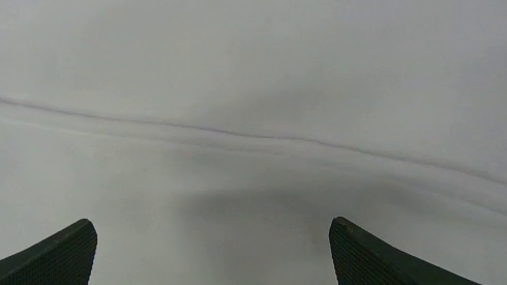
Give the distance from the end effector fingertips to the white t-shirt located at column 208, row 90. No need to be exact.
70 millimeters
